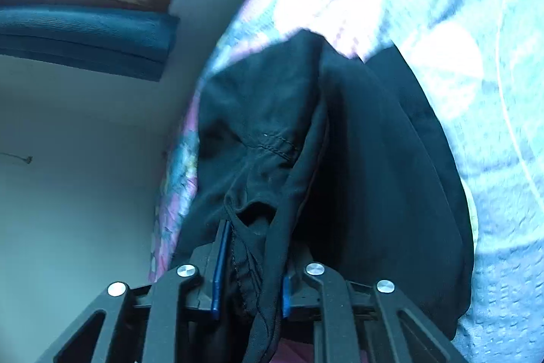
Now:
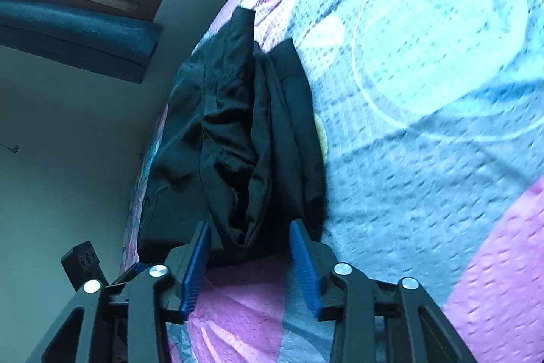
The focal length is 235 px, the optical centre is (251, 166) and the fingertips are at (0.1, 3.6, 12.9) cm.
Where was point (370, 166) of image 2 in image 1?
[524, 270]
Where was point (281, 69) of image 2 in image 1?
[402, 98]
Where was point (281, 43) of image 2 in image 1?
[380, 52]
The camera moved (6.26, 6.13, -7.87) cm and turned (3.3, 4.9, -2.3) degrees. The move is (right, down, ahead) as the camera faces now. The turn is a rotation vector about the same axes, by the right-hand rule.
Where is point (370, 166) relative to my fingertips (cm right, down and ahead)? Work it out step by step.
In image 1: (524, 270)
Lens distortion: too large to triangulate
Estimated depth ≈ 13.0 cm
Right of the camera ≈ 7.2 cm
Down from the camera ≈ 0.0 cm
Offset = (right, down, depth) - fingertips = (7.2, 0.0, 13.0) - (0.1, 3.6, 12.9) = (7.1, -3.6, 0.1) cm
Would closing now pinch that exact spot? no
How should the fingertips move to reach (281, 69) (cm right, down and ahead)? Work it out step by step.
In image 1: (402, 98)
Lens distortion: too large to triangulate
Estimated depth ≈ 21.7 cm
Right of the camera ≈ 3.0 cm
Down from the camera ≈ -9.6 cm
Offset = (right, down, depth) - fingertips = (3.0, -9.6, 21.7) - (0.1, 3.6, 12.9) = (2.9, -13.2, 8.8) cm
Would closing now pinch that exact spot? no
